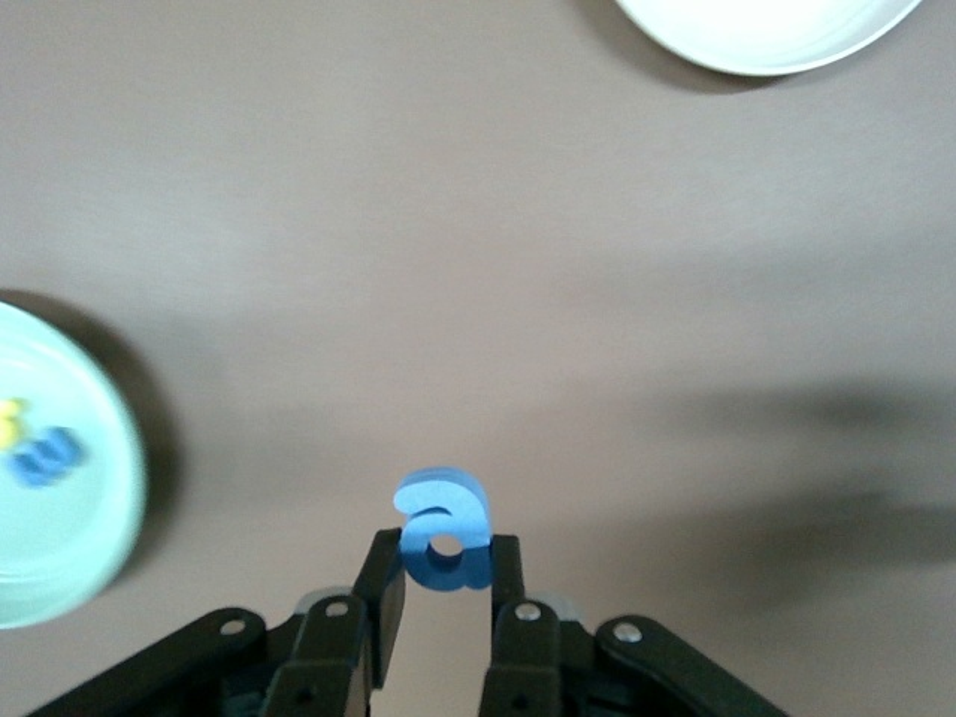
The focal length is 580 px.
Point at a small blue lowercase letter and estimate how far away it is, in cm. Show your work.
Position in the image: (442, 525)
Edges: (437, 467), (451, 591)
Span in pixels = √((451 − 437)² + (591 − 467)²) = 125 px
Actual span ≈ 3.2 cm
Depth = focal length × actual span / span in pixels = 580 × 3.2 / 125 = 14.8 cm
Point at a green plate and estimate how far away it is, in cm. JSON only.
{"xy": [75, 553], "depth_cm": 34.8}
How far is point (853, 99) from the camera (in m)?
0.320
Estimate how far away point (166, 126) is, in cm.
31.7
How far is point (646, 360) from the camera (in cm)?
34.4
